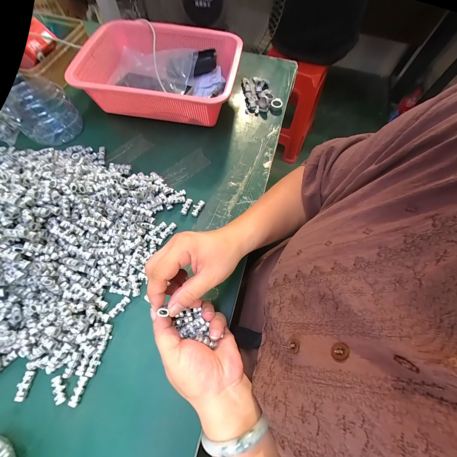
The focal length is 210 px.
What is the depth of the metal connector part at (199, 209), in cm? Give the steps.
Edges: (203, 200), (192, 216)
Real size ≈ 3.2 cm
Apparent size = √((203 − 192)² + (216 − 200)²) = 19 px
Distance from the camera = focal length × real size / apparent size = 210 × 3.2 / 19 = 35.4 cm
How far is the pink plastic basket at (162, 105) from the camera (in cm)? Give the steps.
Edges: (71, 61), (234, 83)
Real size ≈ 33.8 cm
Apparent size = √((234 − 71)² + (83 − 61)²) = 164 px
Distance from the camera = focal length × real size / apparent size = 210 × 33.8 / 164 = 43.3 cm
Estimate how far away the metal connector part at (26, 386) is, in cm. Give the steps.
Edges: (30, 370), (17, 402)
Real size ≈ 4.2 cm
Apparent size = √((30 − 17)² + (402 − 370)²) = 35 px
Distance from the camera = focal length × real size / apparent size = 210 × 4.2 / 35 = 25.2 cm
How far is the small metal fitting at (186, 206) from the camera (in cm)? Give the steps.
Edges: (190, 198), (182, 215)
Real size ≈ 3.1 cm
Apparent size = √((190 − 182)² + (215 − 198)²) = 19 px
Distance from the camera = focal length × real size / apparent size = 210 × 3.1 / 19 = 34.3 cm
